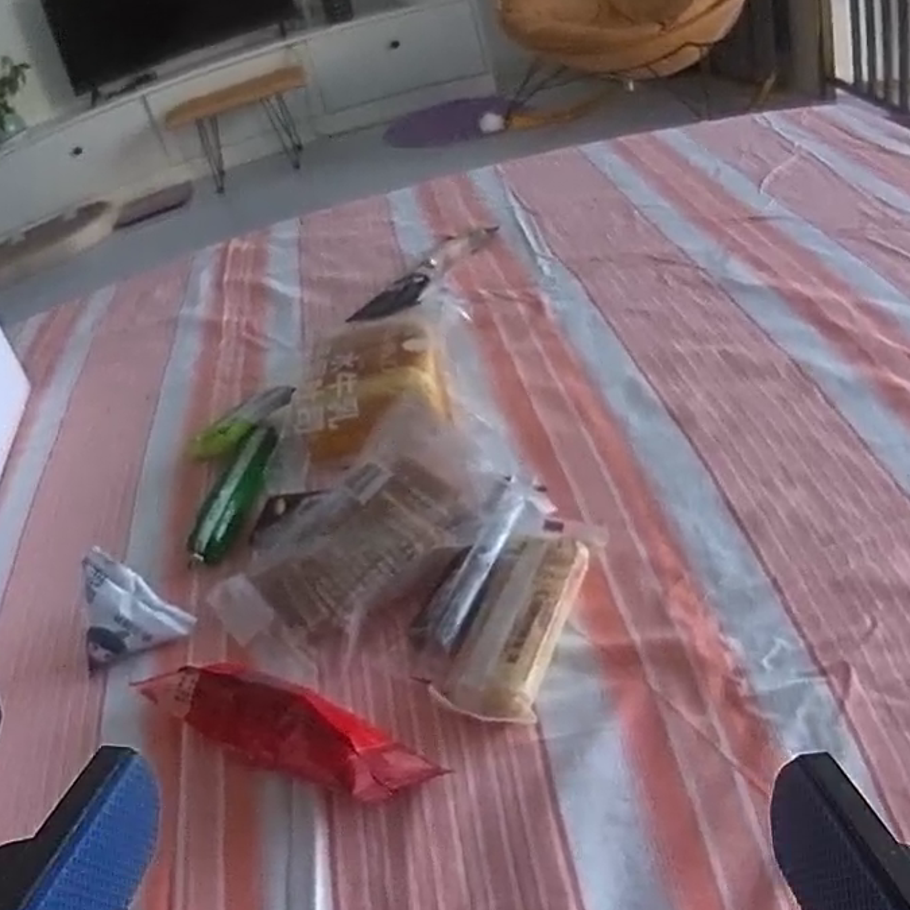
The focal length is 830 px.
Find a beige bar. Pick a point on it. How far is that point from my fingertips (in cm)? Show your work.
Where the fingertips would meet: at (462, 758), depth ≈ 12.9 cm
Beige bar: at (523, 628), depth ≈ 31.7 cm
Ahead = object depth - fingertip depth = 31.7 - 12.9 = 18.8 cm
Right of the fingertips ≈ 2.5 cm
Down from the fingertips ≈ 0.2 cm
Distance = √(ahead² + right² + down²) = √(18.8² + 2.5² + 0.2²) = 19.0 cm
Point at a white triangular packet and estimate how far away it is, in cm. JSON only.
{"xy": [126, 611], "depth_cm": 35.3}
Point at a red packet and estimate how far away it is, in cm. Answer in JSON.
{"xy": [308, 725], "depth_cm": 29.0}
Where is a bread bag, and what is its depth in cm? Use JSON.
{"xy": [368, 395], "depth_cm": 41.2}
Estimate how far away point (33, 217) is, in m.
2.65
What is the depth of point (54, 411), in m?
0.57
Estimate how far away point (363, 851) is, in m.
0.28
